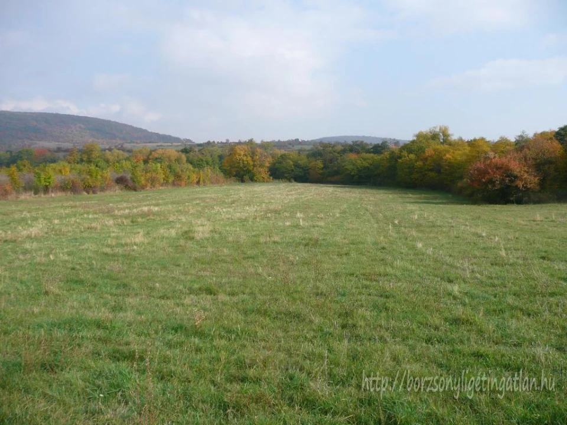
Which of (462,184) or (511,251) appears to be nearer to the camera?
(511,251)

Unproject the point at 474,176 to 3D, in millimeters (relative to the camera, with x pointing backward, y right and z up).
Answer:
(-38625, 20300, 3796)

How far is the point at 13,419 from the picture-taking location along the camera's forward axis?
347cm

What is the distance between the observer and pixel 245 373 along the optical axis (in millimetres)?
4410

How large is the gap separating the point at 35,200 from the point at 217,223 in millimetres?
34667

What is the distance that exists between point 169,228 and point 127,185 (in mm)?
49323

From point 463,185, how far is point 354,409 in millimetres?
49827

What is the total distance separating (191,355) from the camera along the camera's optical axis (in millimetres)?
4875

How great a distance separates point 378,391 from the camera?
404 cm

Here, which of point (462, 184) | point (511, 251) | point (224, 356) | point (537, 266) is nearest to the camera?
point (224, 356)

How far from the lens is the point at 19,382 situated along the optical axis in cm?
411

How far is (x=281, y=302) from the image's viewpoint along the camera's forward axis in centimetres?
712

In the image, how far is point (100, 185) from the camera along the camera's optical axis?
56594mm

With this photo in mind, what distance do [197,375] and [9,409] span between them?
1844 millimetres

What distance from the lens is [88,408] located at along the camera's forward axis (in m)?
3.76

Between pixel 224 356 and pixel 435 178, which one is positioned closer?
pixel 224 356

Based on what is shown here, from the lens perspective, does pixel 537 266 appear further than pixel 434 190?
No

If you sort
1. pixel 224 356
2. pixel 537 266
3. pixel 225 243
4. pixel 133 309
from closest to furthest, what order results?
pixel 224 356 → pixel 133 309 → pixel 537 266 → pixel 225 243

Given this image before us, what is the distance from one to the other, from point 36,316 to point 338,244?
9774 mm

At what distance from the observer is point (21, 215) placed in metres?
26.8

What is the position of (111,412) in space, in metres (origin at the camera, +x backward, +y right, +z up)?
(-3.63, -1.72, -2.00)

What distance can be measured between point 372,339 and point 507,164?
3823 centimetres

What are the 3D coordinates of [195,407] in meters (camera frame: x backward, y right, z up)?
(-3.80, -0.92, -2.04)
